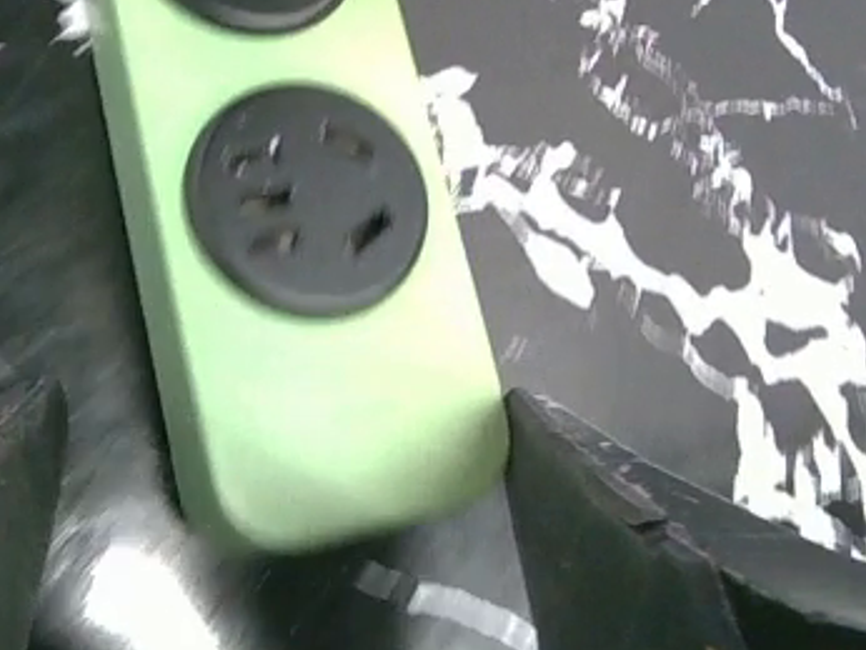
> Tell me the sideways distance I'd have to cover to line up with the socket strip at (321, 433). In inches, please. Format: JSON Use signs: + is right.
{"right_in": 0.2}
